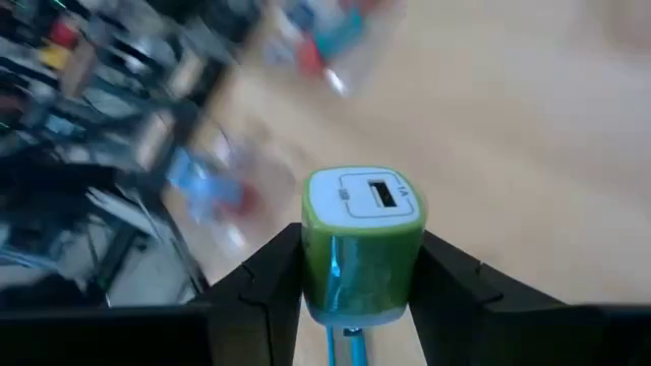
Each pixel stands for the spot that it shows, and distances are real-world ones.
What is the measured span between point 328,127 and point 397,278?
1.101 feet

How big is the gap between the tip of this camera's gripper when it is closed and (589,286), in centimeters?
20.1

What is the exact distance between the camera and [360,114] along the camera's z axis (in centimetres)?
37.8

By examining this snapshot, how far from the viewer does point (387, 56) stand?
0.376 meters

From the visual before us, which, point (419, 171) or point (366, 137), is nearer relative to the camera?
point (419, 171)

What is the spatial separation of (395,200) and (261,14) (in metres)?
0.593

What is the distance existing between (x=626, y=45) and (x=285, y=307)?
30.7 centimetres

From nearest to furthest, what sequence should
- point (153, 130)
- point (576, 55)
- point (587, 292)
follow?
point (587, 292)
point (576, 55)
point (153, 130)

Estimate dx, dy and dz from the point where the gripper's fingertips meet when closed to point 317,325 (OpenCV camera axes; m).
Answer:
(-0.017, 0.130, 0.230)

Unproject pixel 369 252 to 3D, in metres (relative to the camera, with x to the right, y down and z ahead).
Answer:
(0.011, 0.016, 0.076)

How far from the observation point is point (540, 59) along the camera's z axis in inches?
10.67

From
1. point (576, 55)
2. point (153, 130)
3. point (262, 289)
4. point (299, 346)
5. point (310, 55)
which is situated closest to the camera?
point (262, 289)

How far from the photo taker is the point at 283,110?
0.468m

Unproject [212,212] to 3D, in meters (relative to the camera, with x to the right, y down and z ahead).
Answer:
(-0.166, 0.046, 0.488)

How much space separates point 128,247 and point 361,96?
564 mm

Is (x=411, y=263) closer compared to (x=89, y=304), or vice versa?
(x=411, y=263)

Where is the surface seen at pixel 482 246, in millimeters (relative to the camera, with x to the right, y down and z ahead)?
(126, 52, 262)

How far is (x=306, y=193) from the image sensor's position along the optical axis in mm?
84

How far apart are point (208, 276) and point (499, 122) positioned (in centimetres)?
42.0

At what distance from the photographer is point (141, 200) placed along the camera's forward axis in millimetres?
595

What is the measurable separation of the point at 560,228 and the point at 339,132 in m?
0.237

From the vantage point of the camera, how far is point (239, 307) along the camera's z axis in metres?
0.055

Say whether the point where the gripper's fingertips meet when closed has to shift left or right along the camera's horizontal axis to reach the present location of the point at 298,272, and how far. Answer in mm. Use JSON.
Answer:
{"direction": "left", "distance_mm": 17}

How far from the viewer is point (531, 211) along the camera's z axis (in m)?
0.247

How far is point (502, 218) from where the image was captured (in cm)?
25.7

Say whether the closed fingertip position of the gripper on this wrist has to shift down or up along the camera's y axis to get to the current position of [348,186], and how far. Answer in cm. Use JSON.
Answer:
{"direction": "up", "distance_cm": 1.7}

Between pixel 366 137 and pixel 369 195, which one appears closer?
pixel 369 195
